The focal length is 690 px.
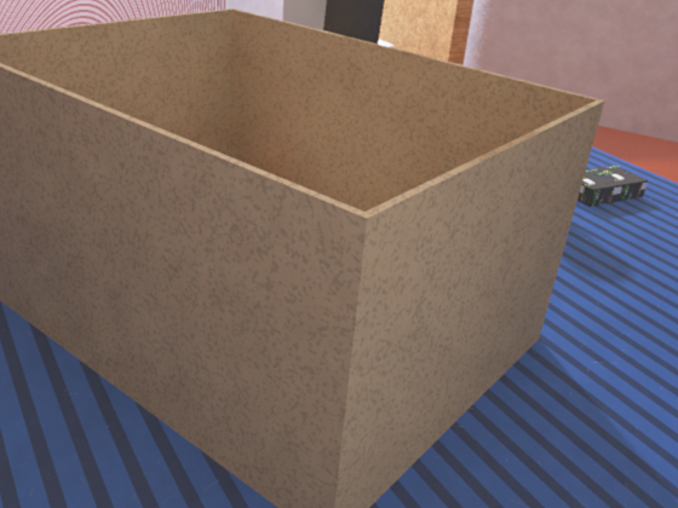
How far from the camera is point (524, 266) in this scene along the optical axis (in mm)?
512

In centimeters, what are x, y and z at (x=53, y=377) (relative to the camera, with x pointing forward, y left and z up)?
(52.4, 21.8, -9.5)

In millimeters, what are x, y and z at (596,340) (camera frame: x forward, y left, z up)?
(628, -236, -79)

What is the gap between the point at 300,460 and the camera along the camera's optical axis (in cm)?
40.0

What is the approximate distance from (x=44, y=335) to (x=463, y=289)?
354 millimetres

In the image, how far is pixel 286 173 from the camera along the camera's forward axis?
75.1cm

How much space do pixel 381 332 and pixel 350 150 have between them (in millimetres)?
354

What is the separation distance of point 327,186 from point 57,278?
296 mm

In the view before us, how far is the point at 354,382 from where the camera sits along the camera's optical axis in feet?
1.166

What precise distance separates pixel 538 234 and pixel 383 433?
0.197 metres

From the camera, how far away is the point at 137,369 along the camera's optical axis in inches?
19.27

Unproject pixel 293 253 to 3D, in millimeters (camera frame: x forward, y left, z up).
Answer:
(344, 23, 0)

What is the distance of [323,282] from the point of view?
337mm

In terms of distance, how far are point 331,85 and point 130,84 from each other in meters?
0.191

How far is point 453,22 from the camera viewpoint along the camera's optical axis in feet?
9.158

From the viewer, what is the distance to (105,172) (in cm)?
42.8

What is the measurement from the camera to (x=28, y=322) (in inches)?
22.95
